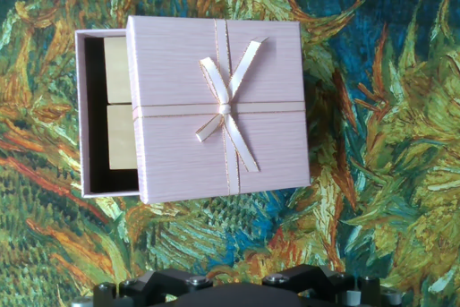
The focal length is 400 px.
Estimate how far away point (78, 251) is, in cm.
41.8
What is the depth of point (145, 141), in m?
0.321
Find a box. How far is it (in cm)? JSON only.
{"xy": [191, 169], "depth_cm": 33.3}
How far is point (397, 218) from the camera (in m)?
0.425
